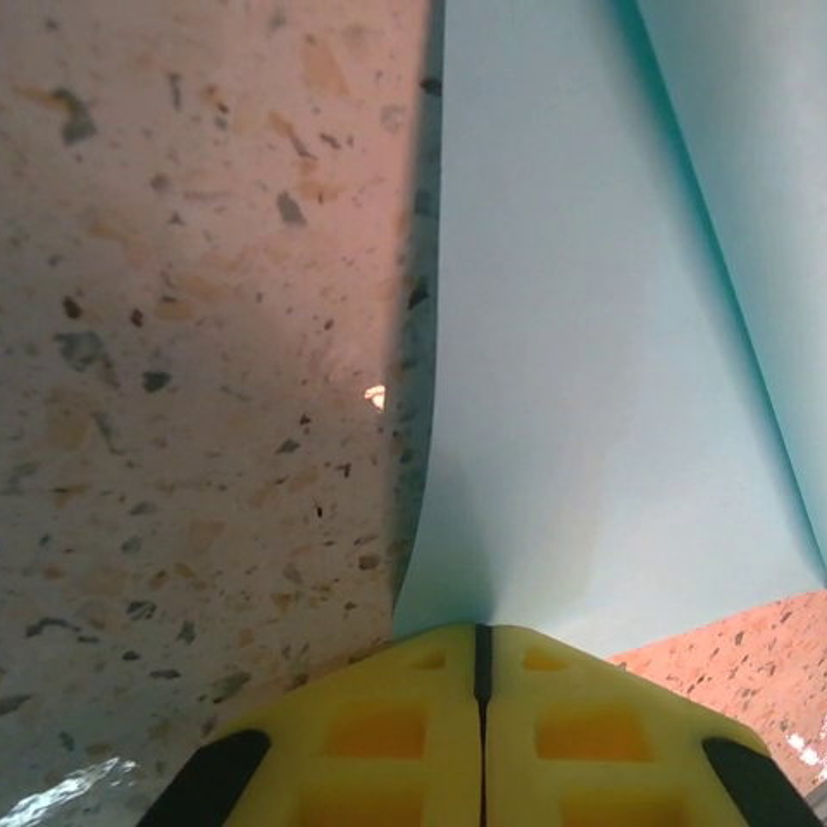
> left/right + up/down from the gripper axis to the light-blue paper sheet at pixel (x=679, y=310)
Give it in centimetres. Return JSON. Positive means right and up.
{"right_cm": 2.5, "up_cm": 4.5}
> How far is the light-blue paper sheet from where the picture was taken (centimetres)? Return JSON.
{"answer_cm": 8.7}
